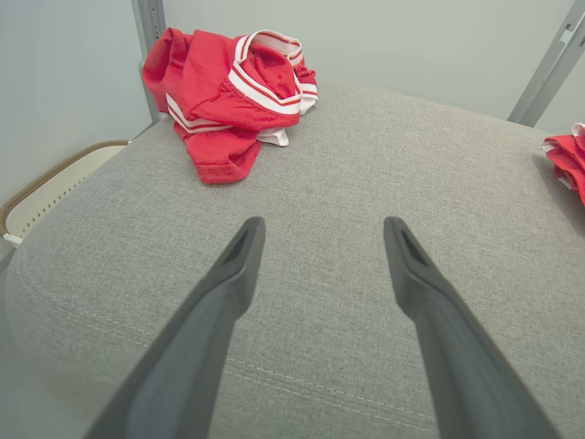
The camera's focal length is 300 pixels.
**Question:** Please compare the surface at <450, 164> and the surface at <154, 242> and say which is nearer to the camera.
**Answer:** surface at <154, 242>

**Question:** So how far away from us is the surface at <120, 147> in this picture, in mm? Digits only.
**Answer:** 693

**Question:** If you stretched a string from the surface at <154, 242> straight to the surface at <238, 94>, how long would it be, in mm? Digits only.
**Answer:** 163

